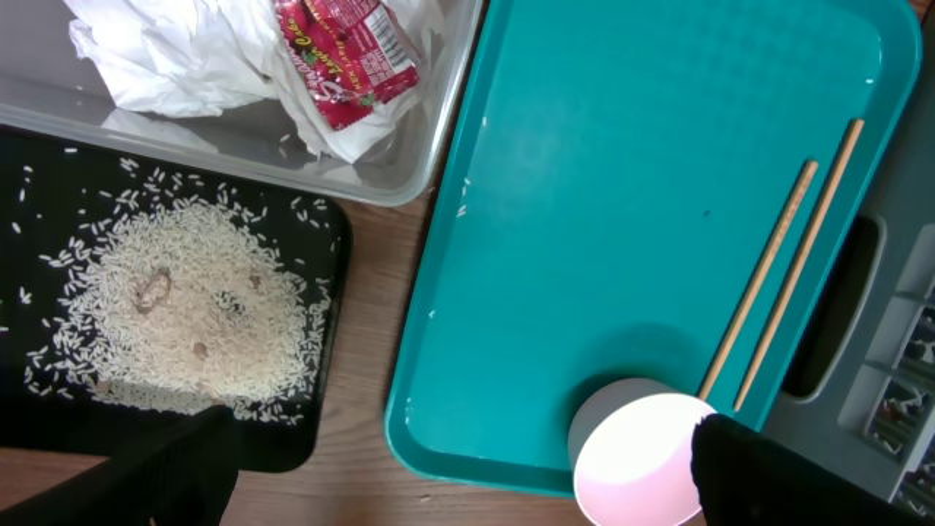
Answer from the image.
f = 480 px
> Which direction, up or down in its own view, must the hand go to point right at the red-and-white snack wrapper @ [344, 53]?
Up
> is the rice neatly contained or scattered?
it's loose, heaped in a pile with grains scattered around it.
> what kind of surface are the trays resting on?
they're on a brown wood-look surface.
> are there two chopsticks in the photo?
yes, two wooden ones
